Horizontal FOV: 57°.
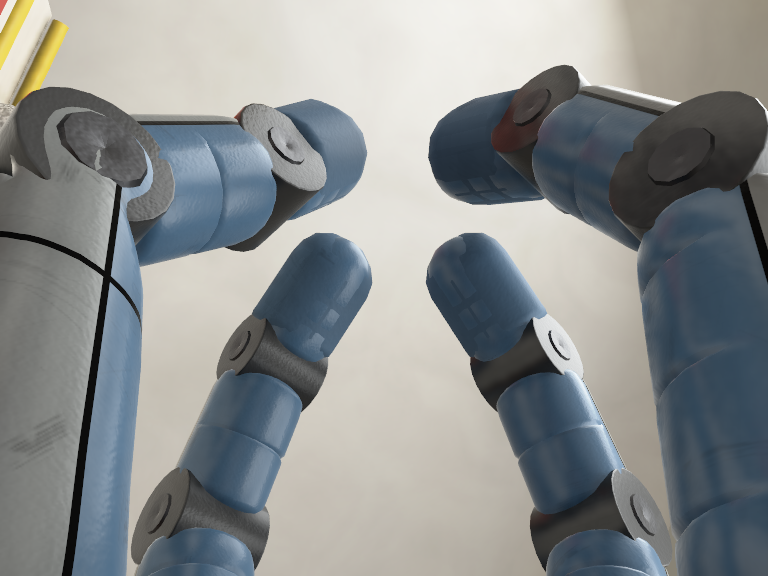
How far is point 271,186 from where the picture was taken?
9.7 cm

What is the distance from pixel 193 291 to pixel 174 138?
67.00 inches

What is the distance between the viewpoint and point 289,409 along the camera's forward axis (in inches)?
5.26

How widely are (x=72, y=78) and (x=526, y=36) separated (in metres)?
1.23

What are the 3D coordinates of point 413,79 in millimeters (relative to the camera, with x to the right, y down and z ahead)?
(80, -567, 1915)

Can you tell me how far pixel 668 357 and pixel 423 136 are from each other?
191.8cm

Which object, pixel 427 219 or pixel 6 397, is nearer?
pixel 6 397

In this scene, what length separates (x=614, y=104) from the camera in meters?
0.09

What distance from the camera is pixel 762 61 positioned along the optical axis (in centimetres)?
236.0

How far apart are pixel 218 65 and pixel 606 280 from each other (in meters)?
1.28

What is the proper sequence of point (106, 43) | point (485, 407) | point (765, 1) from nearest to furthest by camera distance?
point (106, 43), point (485, 407), point (765, 1)

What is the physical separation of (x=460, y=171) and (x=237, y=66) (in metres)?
1.75

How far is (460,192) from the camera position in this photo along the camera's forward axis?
0.12 meters

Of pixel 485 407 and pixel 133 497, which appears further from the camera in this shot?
pixel 485 407

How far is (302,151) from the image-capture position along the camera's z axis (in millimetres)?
105

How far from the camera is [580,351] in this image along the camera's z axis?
7.017 feet

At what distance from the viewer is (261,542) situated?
0.12 meters

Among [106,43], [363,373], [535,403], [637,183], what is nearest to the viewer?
[637,183]

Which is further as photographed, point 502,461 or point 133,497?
point 502,461

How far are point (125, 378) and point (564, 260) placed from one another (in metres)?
2.12

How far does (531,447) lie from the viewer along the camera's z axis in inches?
5.07

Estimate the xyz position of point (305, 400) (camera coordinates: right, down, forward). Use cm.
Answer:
(-1.5, 2.2, 13.9)

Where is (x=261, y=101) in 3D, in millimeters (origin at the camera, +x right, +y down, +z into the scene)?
(-308, -469, 1771)
